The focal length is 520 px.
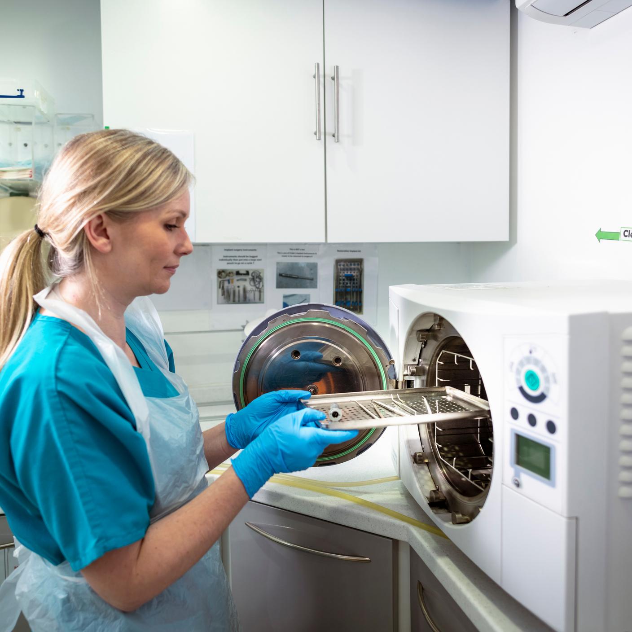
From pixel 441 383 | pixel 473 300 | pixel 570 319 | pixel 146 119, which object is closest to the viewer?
pixel 570 319

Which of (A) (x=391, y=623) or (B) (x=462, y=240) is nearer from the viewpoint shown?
(A) (x=391, y=623)

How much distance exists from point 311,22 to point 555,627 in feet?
4.89

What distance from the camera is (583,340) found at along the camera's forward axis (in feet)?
1.96

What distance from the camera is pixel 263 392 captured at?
3.91 ft

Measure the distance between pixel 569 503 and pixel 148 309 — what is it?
0.86 metres

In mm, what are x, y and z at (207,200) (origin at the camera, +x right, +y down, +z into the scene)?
(-308, -327, 1467)

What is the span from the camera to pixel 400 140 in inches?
60.7

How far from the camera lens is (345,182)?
1526mm

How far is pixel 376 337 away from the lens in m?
1.15

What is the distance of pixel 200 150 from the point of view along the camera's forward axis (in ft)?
4.75

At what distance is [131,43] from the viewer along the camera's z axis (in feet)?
4.54

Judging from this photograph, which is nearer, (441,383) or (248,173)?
(441,383)

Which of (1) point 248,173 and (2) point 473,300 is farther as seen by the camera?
(1) point 248,173

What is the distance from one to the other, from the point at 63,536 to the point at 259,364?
22.8 inches

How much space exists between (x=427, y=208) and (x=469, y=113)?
1.04ft

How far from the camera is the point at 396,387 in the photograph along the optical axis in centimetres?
111

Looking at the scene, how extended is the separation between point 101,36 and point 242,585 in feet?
5.07

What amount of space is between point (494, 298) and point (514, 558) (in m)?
0.37

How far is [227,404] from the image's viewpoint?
6.21 ft

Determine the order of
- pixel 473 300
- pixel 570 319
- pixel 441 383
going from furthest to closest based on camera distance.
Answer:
pixel 441 383 → pixel 473 300 → pixel 570 319

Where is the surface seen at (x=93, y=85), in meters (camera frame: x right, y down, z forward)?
(-0.74, -0.77, 1.72)

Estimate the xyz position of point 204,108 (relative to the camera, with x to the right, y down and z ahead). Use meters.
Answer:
(-0.31, -0.58, 1.44)
